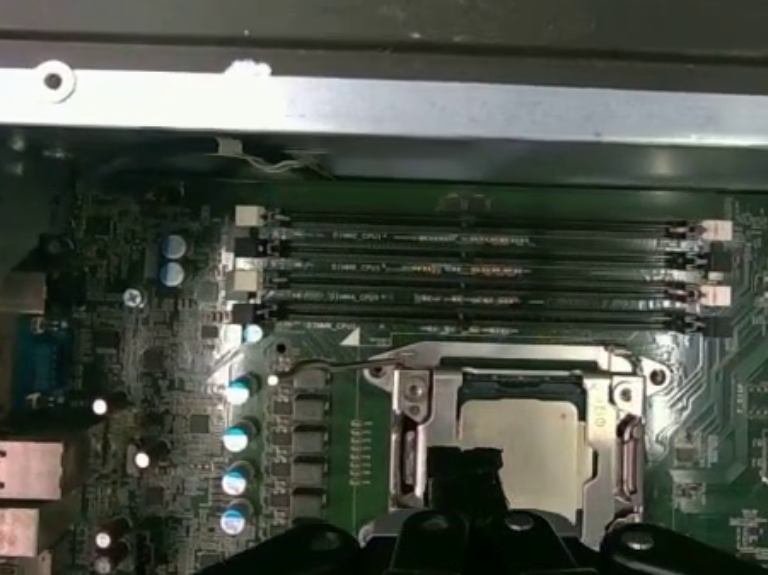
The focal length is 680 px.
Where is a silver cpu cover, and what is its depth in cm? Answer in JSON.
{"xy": [560, 408], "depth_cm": 21.8}
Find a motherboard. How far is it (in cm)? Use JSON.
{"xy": [268, 343], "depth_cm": 22.6}
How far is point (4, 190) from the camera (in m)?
0.161
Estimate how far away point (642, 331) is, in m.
0.227
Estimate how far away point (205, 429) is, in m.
0.224
